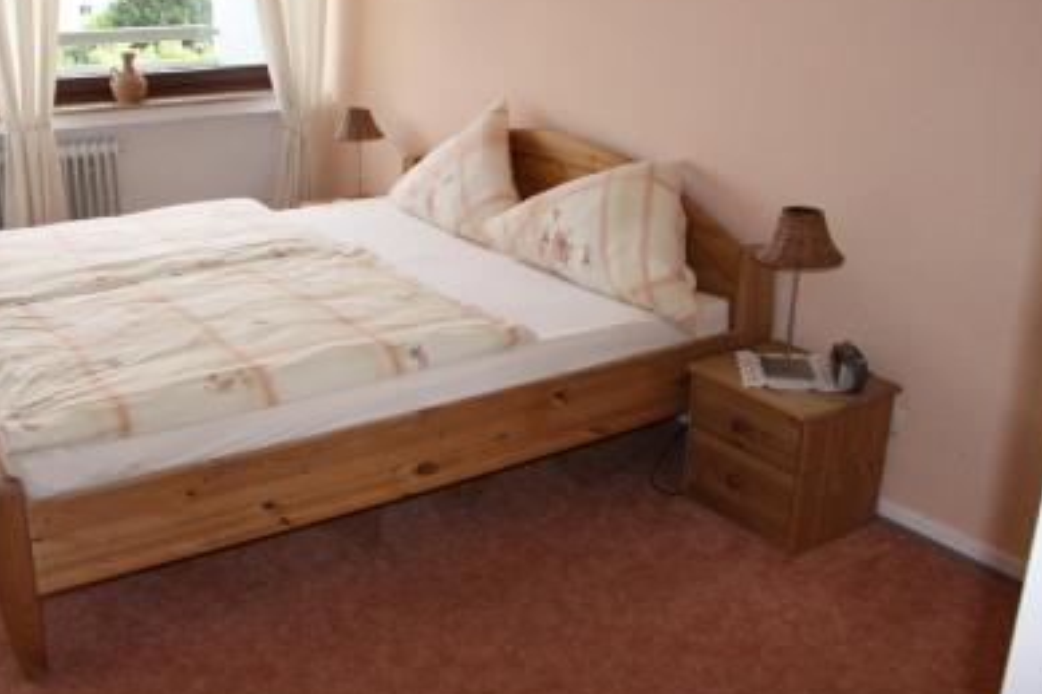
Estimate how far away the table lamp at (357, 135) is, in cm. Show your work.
Edge pixels: (350, 106), (362, 196)
Actual size across the line of sight: about 40.9 cm
Apparent size = sqrt((362 - 350)^2 + (196 - 106)^2) = 91 px
Focal length: about 1020 px
Distance = focal length * actual size / apparent size = 1020 * 40.9 / 91 = 458.4 cm
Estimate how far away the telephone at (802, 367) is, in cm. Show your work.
Edge pixels: (737, 366), (868, 366)
Actual size across the line of sight: about 35.5 cm
Apparent size = 868 - 737 = 131 px
Distance = focal length * actual size / apparent size = 1020 * 35.5 / 131 = 276.4 cm
